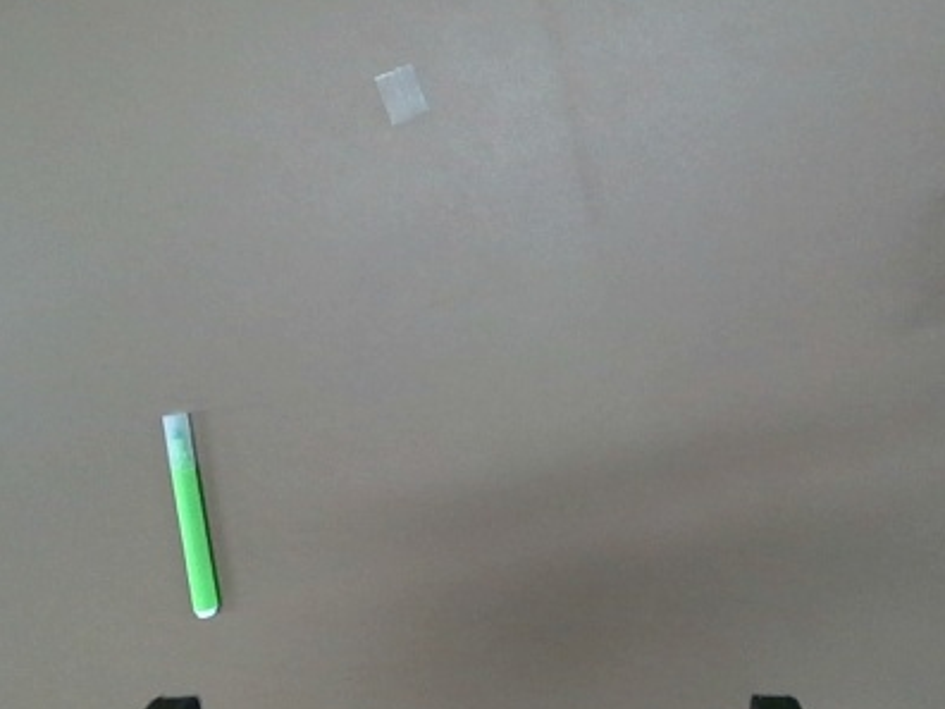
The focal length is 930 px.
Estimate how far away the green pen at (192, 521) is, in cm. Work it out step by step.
Actual size ~ 13.2 cm
Endpoints: (174, 413), (208, 615)
Size in pixels = sqrt((208 - 174)**2 + (615 - 413)**2) = 205 px
Distance from the camera = focal length * actual size / size in pixels = 930 * 13.2 / 205 = 59.9 cm
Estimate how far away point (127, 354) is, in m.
0.580
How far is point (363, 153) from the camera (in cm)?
55.6
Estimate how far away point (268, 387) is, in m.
0.577
